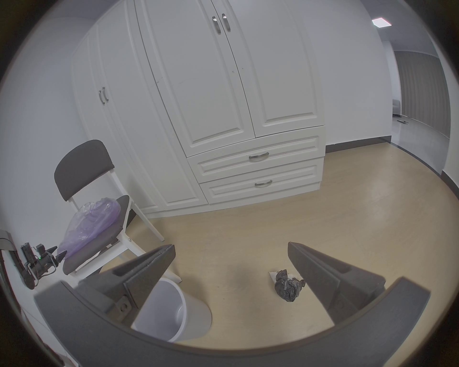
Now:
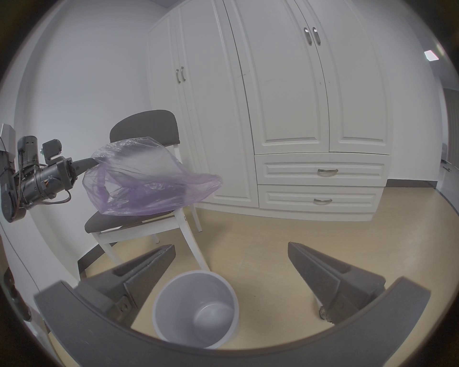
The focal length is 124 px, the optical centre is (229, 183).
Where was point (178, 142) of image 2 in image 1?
[112, 166]
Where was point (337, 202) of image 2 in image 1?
[278, 180]
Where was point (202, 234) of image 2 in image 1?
[165, 242]
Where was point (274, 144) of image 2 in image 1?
[201, 143]
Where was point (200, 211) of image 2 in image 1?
[160, 220]
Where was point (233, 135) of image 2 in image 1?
[162, 144]
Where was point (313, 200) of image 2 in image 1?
[254, 185]
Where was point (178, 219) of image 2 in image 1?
[124, 242]
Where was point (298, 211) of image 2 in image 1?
[245, 197]
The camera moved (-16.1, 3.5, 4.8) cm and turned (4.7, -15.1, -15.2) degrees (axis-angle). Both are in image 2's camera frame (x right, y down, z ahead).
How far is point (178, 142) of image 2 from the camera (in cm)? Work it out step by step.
In image 1: (112, 166)
Lens distortion: too large to triangulate
Depth by eye ≈ 60.1 cm
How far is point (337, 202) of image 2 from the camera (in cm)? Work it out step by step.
In image 1: (278, 180)
Lens distortion: too large to triangulate
Depth by eye ≈ 57.9 cm
